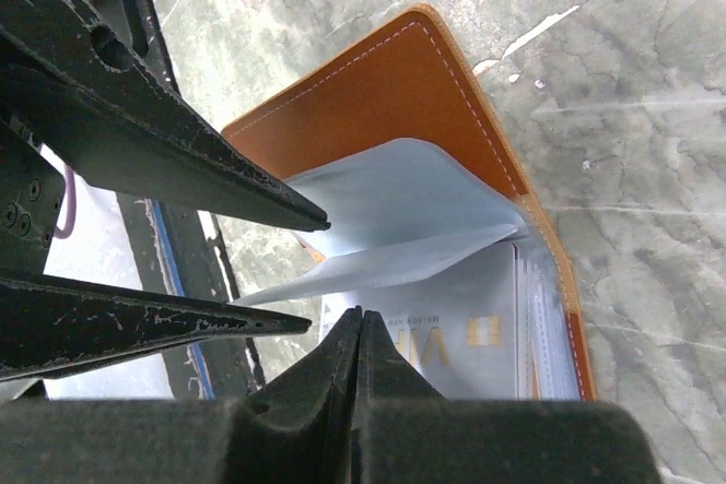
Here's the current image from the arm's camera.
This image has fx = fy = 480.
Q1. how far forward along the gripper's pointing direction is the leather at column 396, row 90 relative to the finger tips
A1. About 1.3 inches.

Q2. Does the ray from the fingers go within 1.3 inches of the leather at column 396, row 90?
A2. no

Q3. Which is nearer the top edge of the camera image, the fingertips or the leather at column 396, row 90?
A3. The leather at column 396, row 90.

